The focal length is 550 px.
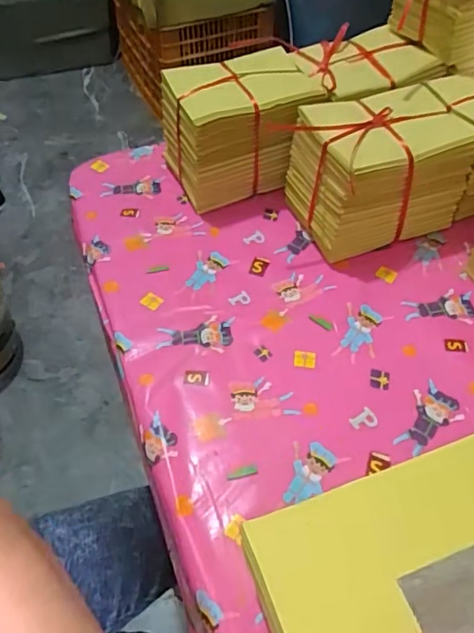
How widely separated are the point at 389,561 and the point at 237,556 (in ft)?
0.495

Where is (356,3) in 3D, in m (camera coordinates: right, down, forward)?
(0.285, -0.748, 1.266)

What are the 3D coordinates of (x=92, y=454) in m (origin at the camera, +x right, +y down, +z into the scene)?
(-0.344, 0.322, 1.346)

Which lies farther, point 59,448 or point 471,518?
point 59,448

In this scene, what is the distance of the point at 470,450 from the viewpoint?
366 mm

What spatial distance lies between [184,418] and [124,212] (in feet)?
0.944

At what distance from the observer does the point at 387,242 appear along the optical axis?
2.047 feet

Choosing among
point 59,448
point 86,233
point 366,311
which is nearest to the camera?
point 366,311

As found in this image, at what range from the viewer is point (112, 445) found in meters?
1.351

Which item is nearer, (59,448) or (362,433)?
(362,433)

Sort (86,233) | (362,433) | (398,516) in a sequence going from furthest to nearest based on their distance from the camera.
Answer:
(86,233) → (362,433) → (398,516)

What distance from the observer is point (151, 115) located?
2199mm

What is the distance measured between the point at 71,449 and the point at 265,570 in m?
1.123

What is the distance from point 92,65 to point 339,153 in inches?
81.47

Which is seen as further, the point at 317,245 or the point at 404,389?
the point at 317,245

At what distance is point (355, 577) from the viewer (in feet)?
1.041

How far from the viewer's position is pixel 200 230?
64.8 centimetres

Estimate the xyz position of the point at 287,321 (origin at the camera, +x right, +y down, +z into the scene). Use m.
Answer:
(0.051, 0.004, 0.570)

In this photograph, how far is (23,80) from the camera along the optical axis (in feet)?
7.593

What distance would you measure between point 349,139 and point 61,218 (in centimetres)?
131.8

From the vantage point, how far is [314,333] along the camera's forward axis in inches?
22.09

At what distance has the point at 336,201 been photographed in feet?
1.833

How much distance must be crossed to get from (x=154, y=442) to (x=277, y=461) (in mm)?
107
